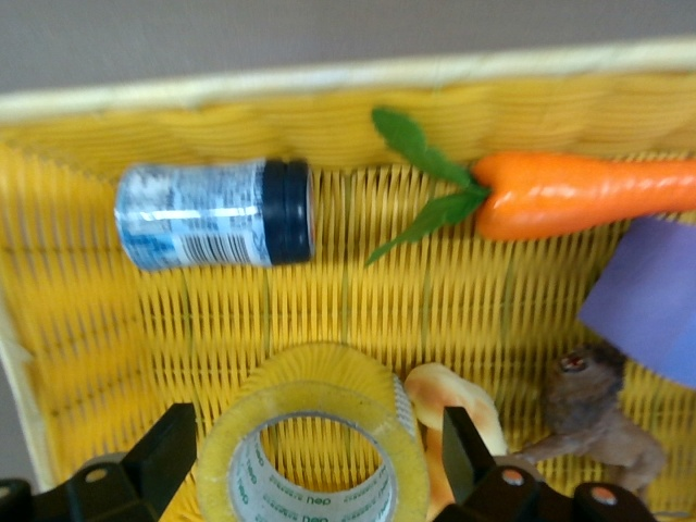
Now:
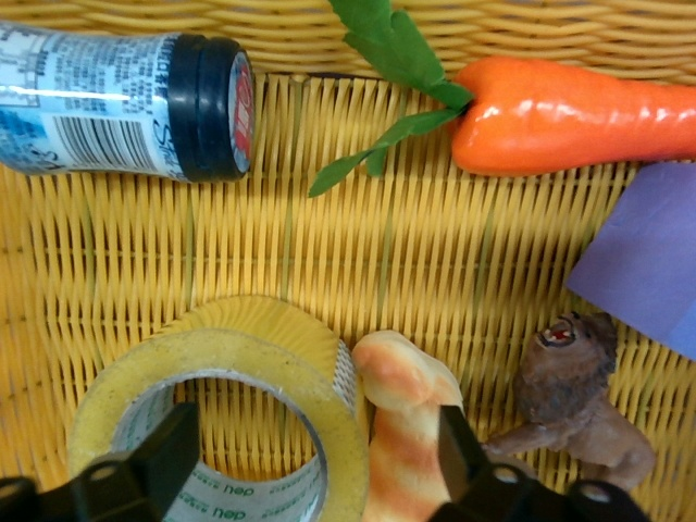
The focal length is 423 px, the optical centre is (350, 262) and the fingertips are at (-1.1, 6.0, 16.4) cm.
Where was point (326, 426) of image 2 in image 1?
[393, 449]
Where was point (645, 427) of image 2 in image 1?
[658, 430]
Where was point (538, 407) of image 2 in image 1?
[562, 421]
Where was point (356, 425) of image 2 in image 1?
[417, 447]
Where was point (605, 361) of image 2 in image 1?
[614, 381]
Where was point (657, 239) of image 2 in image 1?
[649, 284]
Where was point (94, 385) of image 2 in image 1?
[212, 428]
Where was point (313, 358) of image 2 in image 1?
[379, 396]
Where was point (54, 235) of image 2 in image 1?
[159, 306]
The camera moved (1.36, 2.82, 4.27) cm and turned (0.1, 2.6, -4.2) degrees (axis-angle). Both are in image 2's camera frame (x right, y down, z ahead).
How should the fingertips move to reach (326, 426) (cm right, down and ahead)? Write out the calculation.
Match in image 1: (393, 449)
Lens distortion: small
With the camera's turn undone = (393, 449) rotated by (-0.1, -2.6, 4.2) degrees = (360, 451)
Disparity in x = 360 − 326 = 34 px
Pixels from centre = 360 − 350 = 10 px
Depth = (focal length × move right − pixels from centre × move ahead) / disparity = (423 × 1.36 − 10 × 4.27) / 34 = (575.28 − 42.7) / 34 = 532.58 / 34 = 15.7 cm
Right of the camera = (x − centre x) × depth / focal length = (326 − 350) × 15.7 / 423 = -0.9 cm
Down from the camera = (y − centre y) × depth / focal length = (426 − 262) × 15.7 / 423 = 6.1 cm
Offset = (right, down, depth) − fingertips = (-0.9, 6.1, 15.7) − (-1.1, 6.0, 16.4) = (0.2, 0.1, -0.7) cm
If I closed now, would that point be between the fingertips? yes
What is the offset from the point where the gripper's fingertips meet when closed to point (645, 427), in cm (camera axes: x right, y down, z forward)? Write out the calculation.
Match in image 1: (658, 430)
Lens distortion: small
With the camera's turn undone = (658, 430) rotated by (-0.1, -2.6, 4.2) degrees = (617, 447)
Disparity in x = 617 − 645 = -28 px
Pixels from centre = 617 − 350 = 267 px
Depth = (focal length × move right − pixels from centre × move ahead) / disparity = (423 × 1.36 − 267 × 4.27) / (-28) = (575.28 − 1140.09) / (-28) = -564.81 / (-28) = 20.2 cm
Right of the camera ≈ 14.3 cm
Down from the camera ≈ 8.0 cm
Offset = (right, down, depth) − fingertips = (14.3, 8.0, 20.2) − (-1.1, 6.0, 16.4) = (15.4, 2.0, 3.8) cm
If I closed now, would that point be between the fingertips? no
